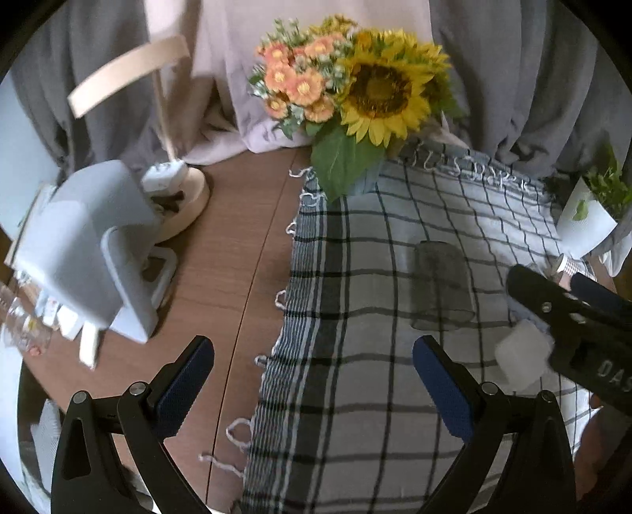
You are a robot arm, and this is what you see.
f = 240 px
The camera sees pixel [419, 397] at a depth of 21.3 centimeters.
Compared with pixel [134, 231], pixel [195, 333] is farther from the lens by 5.9 centimeters.
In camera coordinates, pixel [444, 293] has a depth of 27.8 centimeters.
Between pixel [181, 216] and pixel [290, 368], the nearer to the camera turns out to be pixel [290, 368].
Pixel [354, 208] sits 35.9 centimeters from the camera.
